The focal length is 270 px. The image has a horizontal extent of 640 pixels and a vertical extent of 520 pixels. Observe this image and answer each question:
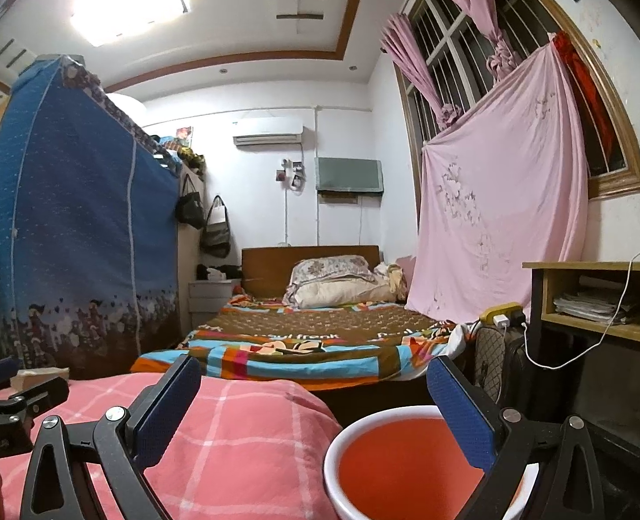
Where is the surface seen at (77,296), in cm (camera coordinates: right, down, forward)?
(-100.1, 12.9, 77.7)

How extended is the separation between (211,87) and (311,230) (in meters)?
2.401

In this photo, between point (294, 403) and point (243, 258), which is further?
point (243, 258)

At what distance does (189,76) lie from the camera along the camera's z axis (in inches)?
102.36

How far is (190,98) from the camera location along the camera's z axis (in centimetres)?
284.0

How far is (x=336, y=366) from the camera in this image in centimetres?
76.5

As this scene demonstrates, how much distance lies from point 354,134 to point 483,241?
2291 mm

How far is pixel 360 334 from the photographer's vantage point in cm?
125.9

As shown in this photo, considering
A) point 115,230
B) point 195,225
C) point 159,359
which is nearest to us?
point 159,359

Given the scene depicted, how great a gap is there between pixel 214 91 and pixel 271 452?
3.824 meters

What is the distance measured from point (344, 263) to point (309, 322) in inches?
35.34

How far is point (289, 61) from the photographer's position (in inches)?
103.77

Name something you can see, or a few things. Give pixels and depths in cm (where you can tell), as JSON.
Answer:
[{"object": "pink sheet", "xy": [502, 222], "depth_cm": 110.1}, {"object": "wooden shelf", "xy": [597, 325]}, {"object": "blue fabric wardrobe", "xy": [75, 230]}]

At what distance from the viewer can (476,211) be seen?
1.318m

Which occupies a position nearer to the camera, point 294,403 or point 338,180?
point 294,403

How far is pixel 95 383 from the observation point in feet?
1.058

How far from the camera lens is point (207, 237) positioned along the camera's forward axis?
8.769ft

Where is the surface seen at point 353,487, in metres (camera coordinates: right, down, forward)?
(0.057, 0.352, 0.309)
